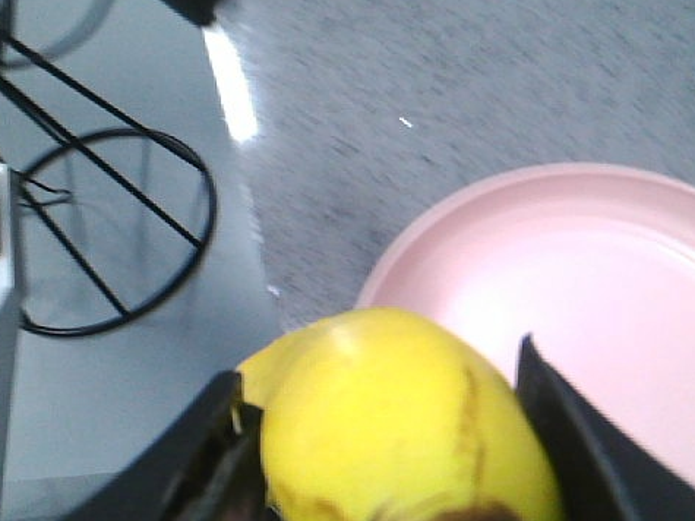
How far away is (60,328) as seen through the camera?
1.397m

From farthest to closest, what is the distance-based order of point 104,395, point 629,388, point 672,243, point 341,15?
1. point 104,395
2. point 341,15
3. point 672,243
4. point 629,388

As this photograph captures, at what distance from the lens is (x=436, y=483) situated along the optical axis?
8.4 centimetres

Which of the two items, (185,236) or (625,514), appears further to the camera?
(185,236)

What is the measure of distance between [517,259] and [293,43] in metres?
0.199

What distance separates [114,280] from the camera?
4.683 feet

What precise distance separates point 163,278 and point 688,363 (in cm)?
121.4

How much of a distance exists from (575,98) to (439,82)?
75mm

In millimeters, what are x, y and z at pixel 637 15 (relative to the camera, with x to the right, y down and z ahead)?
(164, -139, 400)

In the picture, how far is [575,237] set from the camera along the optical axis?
33.8 centimetres

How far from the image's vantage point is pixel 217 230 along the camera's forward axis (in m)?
1.443

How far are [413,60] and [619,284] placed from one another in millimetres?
176

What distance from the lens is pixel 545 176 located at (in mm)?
333

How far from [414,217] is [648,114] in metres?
0.134

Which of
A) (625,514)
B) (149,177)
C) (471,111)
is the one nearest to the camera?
(625,514)

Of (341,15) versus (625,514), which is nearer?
(625,514)

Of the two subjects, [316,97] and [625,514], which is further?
[316,97]

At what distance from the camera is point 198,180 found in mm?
1507

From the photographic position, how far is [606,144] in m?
0.365

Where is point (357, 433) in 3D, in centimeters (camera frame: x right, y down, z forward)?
(0.1, 2.1, 9.1)

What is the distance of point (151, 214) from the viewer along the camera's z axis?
148.7cm

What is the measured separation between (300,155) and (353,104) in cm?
4.3

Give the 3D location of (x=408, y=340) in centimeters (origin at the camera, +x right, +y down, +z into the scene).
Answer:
(0.9, 1.2, 10.5)
